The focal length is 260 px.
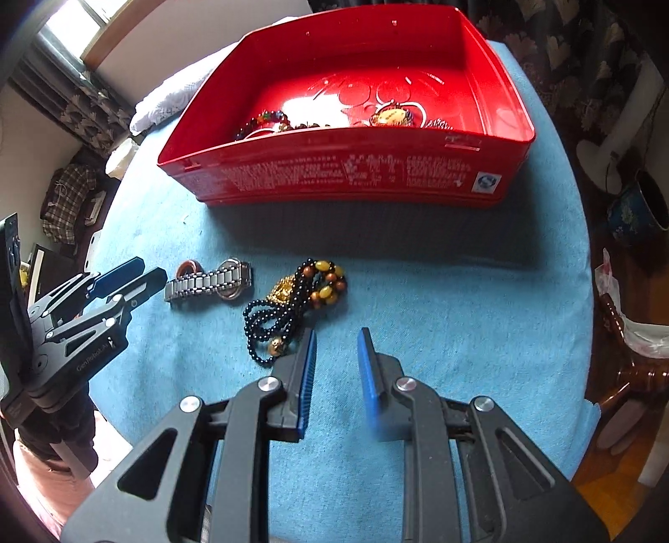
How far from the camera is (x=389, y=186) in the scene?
5.79 inches

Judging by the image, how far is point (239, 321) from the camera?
0.17 m

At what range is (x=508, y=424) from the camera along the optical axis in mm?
54

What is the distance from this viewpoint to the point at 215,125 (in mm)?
199

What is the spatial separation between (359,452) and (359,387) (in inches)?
1.69

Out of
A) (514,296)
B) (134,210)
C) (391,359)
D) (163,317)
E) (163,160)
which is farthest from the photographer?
(134,210)

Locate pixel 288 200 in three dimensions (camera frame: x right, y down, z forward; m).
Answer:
(-0.034, -0.054, 0.180)

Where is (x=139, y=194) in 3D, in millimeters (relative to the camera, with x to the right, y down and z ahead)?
(-261, -106, 255)

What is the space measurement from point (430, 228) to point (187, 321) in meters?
0.20

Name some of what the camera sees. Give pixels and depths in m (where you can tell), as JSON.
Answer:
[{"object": "gold charm", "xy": [282, 290], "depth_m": 0.162}, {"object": "metal watch", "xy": [213, 280], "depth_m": 0.173}, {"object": "red-brown ring", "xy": [188, 267]}, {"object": "pendant", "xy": [391, 117], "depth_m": 0.170}, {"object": "red tin box", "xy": [356, 176], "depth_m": 0.143}]

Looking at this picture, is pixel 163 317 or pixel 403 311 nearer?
pixel 403 311

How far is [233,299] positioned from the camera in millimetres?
175

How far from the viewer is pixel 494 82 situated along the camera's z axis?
12.0 centimetres

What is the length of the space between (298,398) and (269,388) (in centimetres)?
1.0

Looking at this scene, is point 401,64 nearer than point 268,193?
No

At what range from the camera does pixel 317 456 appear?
131mm

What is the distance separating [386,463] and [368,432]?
2.4 cm

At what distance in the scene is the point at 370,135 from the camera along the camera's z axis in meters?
0.11
